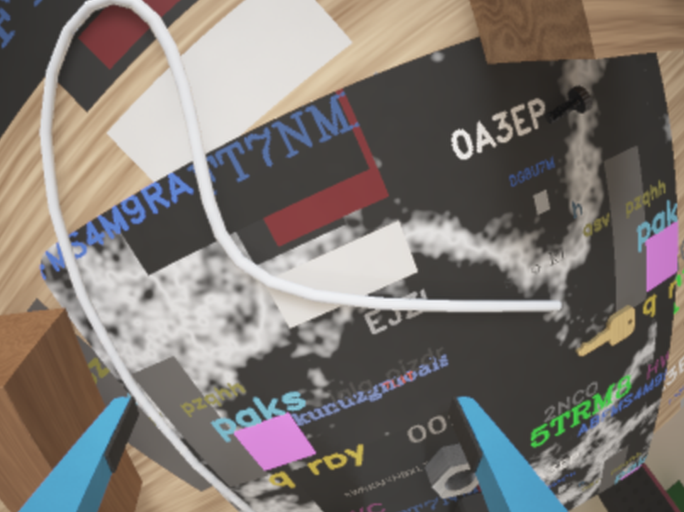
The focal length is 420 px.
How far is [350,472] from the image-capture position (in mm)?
228

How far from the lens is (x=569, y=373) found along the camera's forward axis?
0.745 ft

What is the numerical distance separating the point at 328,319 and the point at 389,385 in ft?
0.17

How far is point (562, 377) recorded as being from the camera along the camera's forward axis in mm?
227

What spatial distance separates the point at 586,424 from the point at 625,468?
125 mm

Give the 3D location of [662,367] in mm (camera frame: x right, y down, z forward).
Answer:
(246, 77, 248)

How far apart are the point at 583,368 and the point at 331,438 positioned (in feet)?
0.53

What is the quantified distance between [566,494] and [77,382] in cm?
37.5

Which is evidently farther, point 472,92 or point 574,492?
point 574,492

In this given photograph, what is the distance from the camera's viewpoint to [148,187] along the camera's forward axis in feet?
0.50

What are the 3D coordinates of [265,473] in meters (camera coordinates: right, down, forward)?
(-0.042, 0.127, 0.220)

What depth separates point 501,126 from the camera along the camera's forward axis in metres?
0.17

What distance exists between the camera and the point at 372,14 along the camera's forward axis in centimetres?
14.2

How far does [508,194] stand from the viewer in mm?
177

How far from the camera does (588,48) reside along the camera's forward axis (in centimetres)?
9.5

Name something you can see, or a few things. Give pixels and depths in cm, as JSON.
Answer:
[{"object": "nut", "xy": [448, 465], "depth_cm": 21.8}, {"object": "key", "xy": [613, 329], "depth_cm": 21.6}, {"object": "block", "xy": [31, 416], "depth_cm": 12.0}, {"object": "bolt", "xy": [572, 102], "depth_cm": 15.8}]
